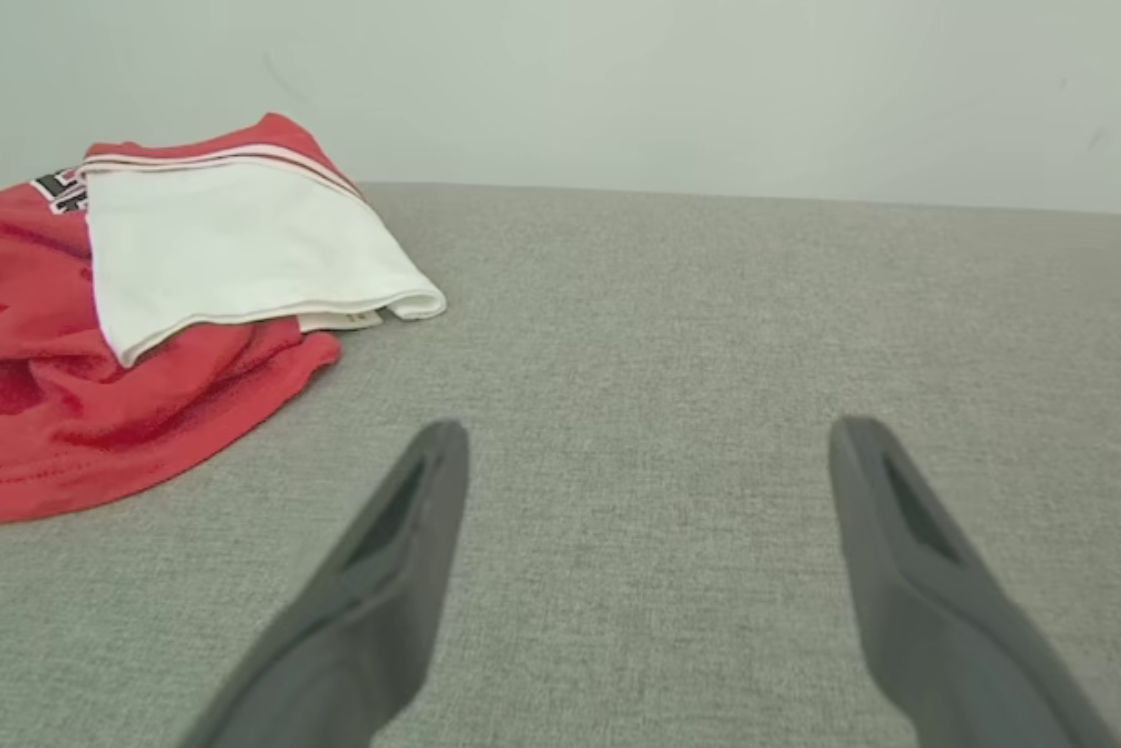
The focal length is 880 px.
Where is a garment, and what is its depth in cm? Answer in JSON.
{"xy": [237, 226], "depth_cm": 34.5}
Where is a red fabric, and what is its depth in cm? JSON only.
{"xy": [59, 432], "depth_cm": 26.8}
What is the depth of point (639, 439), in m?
0.28
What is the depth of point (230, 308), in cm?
31.4
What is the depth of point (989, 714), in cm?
7.0
